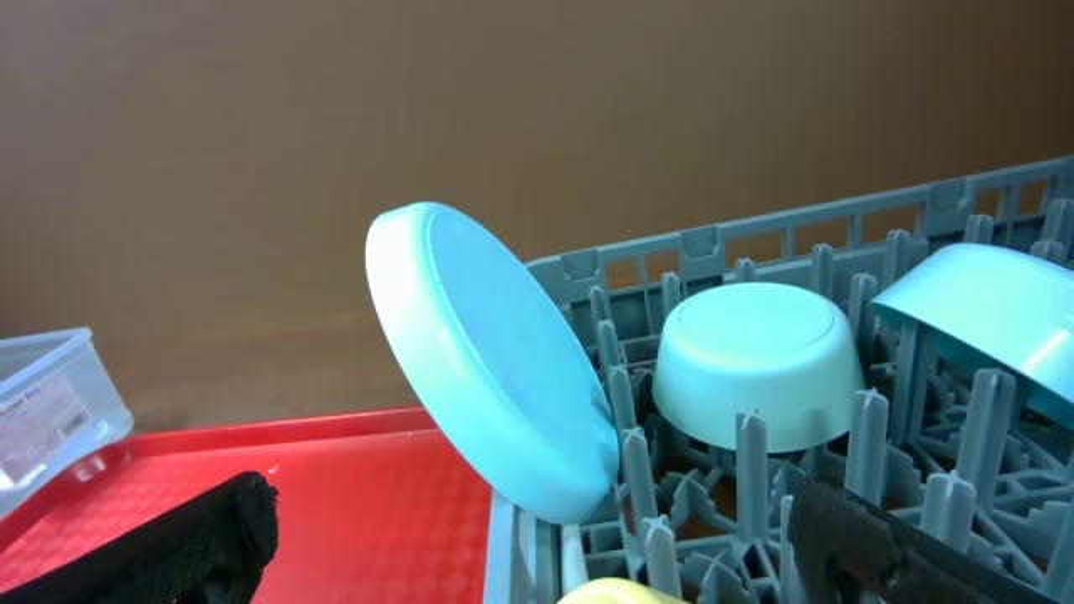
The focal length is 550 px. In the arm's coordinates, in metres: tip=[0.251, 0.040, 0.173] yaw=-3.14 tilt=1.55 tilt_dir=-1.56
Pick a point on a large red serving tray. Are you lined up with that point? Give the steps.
Large red serving tray: pixel (386, 497)
Spot straight below the gripper: below the image
Offset right in the image ≈ -0.142 m
Offset up in the image ≈ 0.205 m
Image right, in the arm's axes = (cos(yaw), sin(yaw)) = (cos(-3.14), sin(-3.14)) = (-1.000, -0.002)
Image up, in the arm's axes = (-sin(yaw), cos(yaw)) = (0.002, -1.000)
Move = offset right × image right + offset up × image up = -0.142 × (-1.000, -0.002) + 0.205 × (0.002, -1.000) = (0.142, -0.205) m
New position = tip + move = (0.251, 0.040) + (0.142, -0.205) = (0.393, -0.165) m
Distance to move = √(0.142² + (-0.205)²) = 0.249 m
Lined up (within 0.02 m)? 0.249 ≥ 0.02, so no
